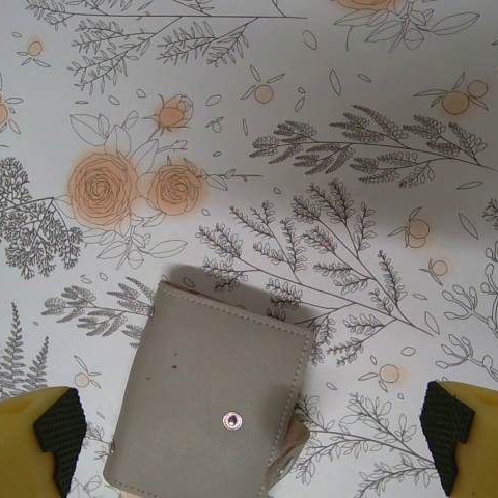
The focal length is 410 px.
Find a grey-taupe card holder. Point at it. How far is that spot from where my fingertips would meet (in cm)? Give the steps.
Where the fingertips would meet: at (253, 403), depth: about 9.3 cm
Grey-taupe card holder: at (206, 430), depth: about 19.2 cm
Ahead = object depth - fingertip depth = 19.2 - 9.3 = 9.9 cm
Right of the fingertips: about -2.1 cm
Down from the fingertips: about 5.1 cm
Distance = sqrt(ahead^2 + right^2 + down^2) = sqrt(9.9^2 + (-2.1)^2 + 5.1^2) = 11.3 cm
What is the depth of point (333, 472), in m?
0.196
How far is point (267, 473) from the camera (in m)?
0.189
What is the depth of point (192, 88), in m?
0.207
